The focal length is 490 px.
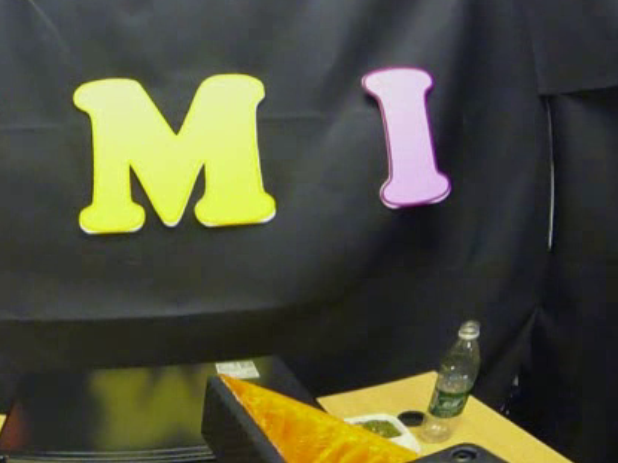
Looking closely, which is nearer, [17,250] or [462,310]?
[17,250]

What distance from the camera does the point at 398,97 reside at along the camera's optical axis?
862mm

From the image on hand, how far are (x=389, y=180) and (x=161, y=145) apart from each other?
1.365 feet

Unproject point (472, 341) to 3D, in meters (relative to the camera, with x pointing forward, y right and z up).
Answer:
(0.594, 0.231, -0.162)

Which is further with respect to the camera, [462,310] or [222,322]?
[462,310]

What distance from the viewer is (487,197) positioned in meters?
0.932

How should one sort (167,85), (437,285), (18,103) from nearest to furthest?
(18,103)
(167,85)
(437,285)

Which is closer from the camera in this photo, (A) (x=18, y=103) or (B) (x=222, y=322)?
(A) (x=18, y=103)

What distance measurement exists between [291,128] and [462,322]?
0.586 metres

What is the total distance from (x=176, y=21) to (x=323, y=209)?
0.438m

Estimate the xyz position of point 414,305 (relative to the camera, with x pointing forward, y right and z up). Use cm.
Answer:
(93.4, 22.2, -16.5)

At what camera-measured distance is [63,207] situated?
65.3cm

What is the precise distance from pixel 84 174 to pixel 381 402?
647 mm

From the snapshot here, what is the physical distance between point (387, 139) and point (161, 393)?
2.052ft

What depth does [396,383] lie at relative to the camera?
81.7cm

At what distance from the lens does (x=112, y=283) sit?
27.35 inches

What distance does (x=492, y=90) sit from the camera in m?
0.902

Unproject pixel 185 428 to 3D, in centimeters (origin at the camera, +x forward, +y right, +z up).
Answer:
(39.0, -9.3, -20.3)

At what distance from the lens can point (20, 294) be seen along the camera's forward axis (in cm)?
63.3

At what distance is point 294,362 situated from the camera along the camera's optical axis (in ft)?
2.750

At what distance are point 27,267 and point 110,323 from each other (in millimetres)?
169

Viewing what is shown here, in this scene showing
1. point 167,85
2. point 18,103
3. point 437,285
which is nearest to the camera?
point 18,103

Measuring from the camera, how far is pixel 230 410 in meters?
0.128
